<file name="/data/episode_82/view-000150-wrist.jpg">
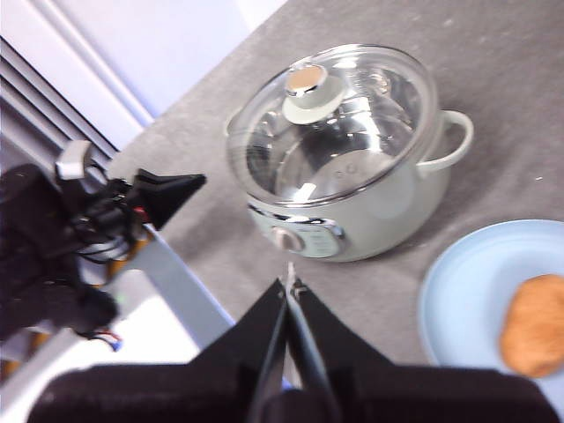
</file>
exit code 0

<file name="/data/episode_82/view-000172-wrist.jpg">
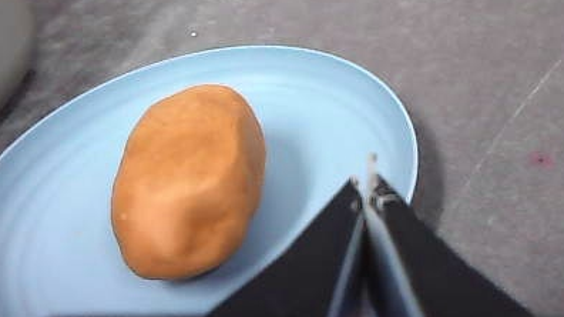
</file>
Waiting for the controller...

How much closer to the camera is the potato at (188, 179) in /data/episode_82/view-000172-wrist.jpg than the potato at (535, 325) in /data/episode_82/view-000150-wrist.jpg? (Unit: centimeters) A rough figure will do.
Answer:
9 cm
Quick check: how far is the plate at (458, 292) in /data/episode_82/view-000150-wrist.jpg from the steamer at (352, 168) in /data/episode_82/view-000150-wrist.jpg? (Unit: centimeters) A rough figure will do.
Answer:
21 cm
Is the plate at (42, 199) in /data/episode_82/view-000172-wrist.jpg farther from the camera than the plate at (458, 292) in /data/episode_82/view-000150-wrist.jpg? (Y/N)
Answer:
N
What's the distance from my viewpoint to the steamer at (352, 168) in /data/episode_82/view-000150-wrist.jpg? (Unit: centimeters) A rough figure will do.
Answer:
54 cm
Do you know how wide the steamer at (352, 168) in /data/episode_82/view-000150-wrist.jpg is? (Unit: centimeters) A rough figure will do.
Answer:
24 cm
